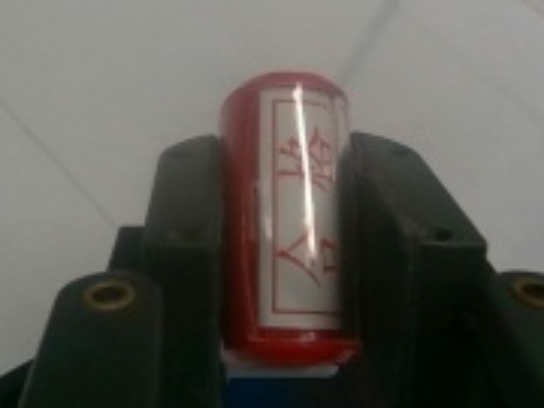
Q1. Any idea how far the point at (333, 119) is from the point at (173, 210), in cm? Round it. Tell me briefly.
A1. Somewhere around 3 centimeters.

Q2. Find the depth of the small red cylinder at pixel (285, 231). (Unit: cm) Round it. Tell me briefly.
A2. Depth: 9 centimeters.

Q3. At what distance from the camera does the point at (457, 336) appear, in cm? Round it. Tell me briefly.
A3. That's 8 centimeters.

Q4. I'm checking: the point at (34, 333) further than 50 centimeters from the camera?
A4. No.

